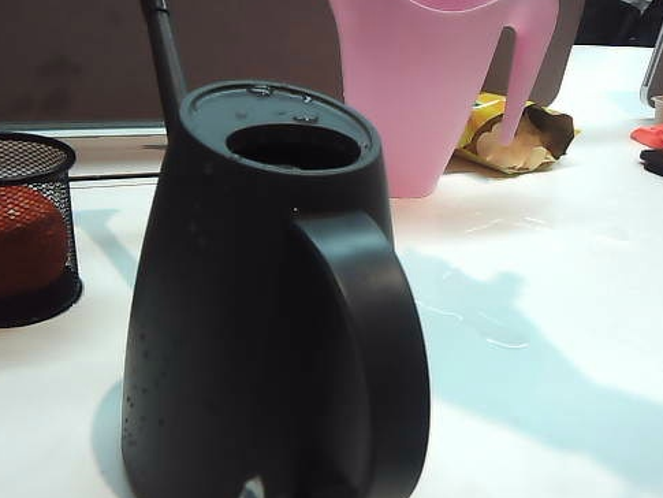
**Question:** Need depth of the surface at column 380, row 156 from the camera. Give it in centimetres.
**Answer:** 23.8 centimetres

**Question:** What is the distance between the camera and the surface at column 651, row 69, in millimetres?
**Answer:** 1051 millimetres

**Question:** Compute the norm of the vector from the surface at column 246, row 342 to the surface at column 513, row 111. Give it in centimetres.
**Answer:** 53.0 centimetres

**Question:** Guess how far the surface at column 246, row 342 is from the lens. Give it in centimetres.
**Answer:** 22.2 centimetres

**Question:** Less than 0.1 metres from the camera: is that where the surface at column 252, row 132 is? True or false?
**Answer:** false

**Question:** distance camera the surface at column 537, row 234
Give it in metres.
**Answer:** 0.604 metres

